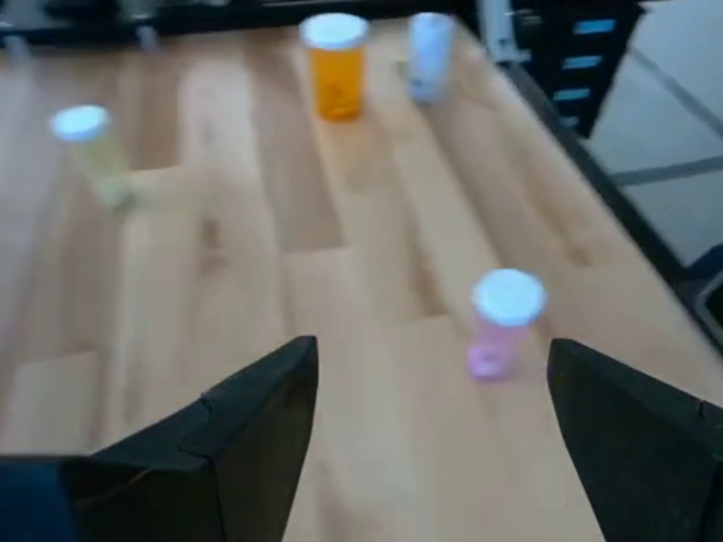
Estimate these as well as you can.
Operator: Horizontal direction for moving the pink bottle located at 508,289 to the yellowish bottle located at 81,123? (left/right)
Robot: left
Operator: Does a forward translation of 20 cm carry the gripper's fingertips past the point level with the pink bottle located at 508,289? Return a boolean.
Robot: true
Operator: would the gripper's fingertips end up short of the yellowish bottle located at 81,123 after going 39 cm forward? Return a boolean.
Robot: false
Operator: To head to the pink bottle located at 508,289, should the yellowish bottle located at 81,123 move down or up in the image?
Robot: down
